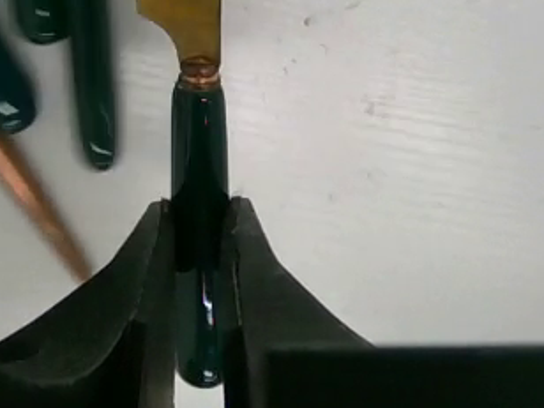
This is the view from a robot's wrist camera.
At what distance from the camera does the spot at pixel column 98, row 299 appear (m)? Roughly 0.093 m.
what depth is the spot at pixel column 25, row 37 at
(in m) The spot at pixel column 25, row 37 sits about 0.172 m away.
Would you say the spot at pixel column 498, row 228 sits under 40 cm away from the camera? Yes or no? Yes.
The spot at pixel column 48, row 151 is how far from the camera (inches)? 7.7 in or so.
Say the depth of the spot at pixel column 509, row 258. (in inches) Depth: 9.5 in.
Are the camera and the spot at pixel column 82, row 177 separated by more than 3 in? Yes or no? Yes.
